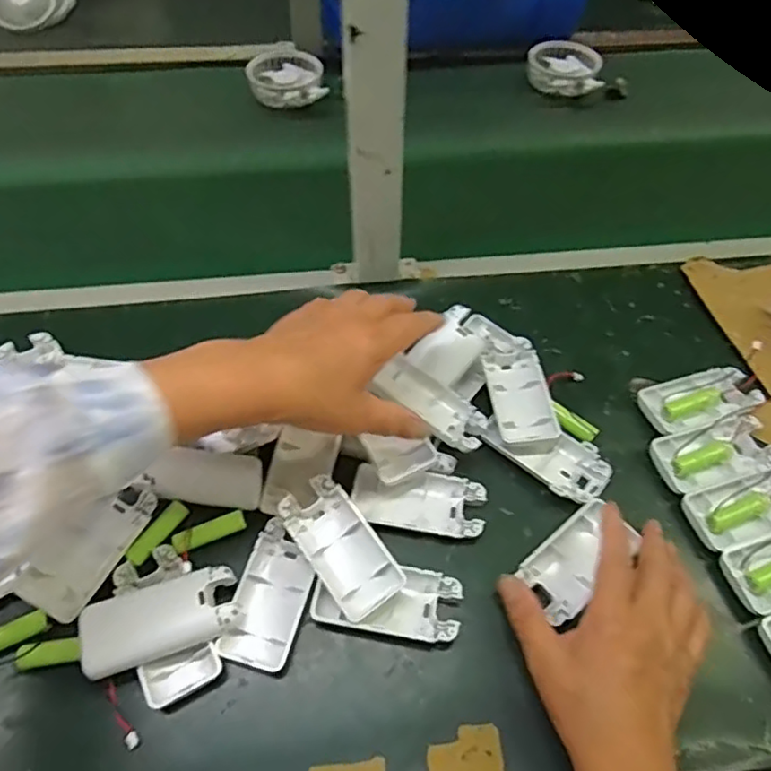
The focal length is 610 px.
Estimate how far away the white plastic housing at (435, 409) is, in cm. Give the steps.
Edges: (378, 371), (481, 444)
Physical size ≈ 9.7 cm
Apparent size = √((481 − 378)² + (444 − 371)²) = 126 px
Distance = focal length × physical size / apparent size = 610 × 9.7 / 126 = 47.0 cm
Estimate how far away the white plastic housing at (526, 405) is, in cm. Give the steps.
Edges: (508, 352), (537, 450)
Physical size ≈ 8.1 cm
Apparent size = √((537 − 508)² + (450 − 352)²) = 102 px
Distance = focal length × physical size / apparent size = 610 × 8.1 / 102 = 48.4 cm
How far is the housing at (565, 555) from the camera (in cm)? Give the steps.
Edges: (522, 580), (605, 504)
Physical size ≈ 7.8 cm
Apparent size = √((605 − 522)² + (580 − 504)²) = 113 px
Distance = focal length × physical size / apparent size = 610 × 7.8 / 113 = 42.1 cm
